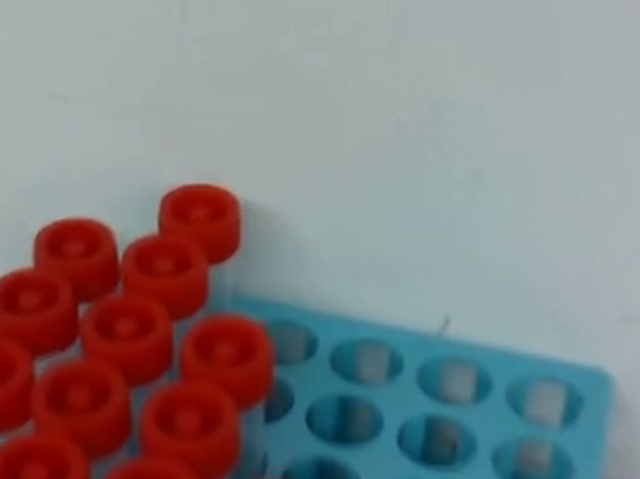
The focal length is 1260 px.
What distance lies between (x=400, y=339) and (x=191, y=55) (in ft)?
0.403

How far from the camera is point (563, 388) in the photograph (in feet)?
1.442

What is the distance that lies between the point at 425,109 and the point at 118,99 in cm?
10.8

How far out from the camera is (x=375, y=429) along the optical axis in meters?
0.423

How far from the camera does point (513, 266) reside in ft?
1.419

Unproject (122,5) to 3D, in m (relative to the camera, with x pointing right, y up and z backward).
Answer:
(-0.065, 0.077, -0.410)

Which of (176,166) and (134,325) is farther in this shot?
(176,166)

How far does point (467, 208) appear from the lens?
16.66 inches

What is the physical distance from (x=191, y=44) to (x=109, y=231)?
0.069 metres

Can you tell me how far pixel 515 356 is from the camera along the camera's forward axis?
44.5cm

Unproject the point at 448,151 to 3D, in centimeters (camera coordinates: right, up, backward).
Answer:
(4.1, 2.8, -41.1)

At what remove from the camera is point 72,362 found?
348mm

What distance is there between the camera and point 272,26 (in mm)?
399

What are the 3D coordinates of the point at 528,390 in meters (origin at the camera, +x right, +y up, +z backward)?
(0.070, -0.051, -0.439)

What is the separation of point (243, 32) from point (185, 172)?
65 millimetres

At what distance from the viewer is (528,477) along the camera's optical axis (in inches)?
16.42

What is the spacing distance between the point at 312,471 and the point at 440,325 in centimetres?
7.9

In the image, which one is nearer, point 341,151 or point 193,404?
point 193,404

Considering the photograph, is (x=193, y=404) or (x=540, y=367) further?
(x=540, y=367)

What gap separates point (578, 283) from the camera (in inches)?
16.90

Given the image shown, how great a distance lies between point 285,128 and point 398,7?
0.209 ft
